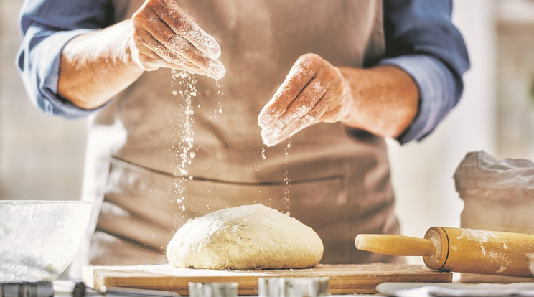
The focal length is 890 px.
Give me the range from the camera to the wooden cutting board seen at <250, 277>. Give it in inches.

42.2

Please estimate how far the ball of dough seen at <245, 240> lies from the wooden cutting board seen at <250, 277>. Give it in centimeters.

8.6

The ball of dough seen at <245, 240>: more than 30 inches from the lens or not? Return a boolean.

true

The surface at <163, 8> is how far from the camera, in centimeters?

113.1

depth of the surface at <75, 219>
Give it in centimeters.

105.0

